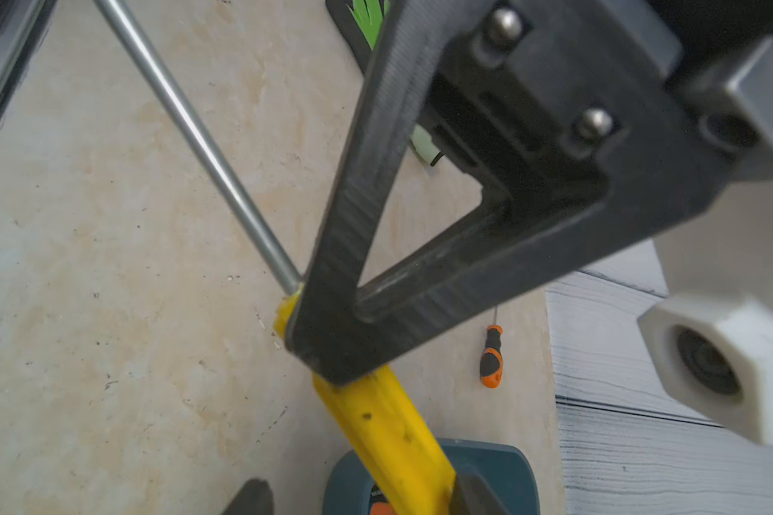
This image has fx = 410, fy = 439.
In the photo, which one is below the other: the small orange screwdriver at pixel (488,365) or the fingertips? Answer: the fingertips
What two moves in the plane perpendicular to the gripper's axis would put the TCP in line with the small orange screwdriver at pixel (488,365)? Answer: 0.146 m right / 0.251 m down
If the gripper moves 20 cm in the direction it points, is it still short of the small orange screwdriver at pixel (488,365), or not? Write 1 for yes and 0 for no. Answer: 1
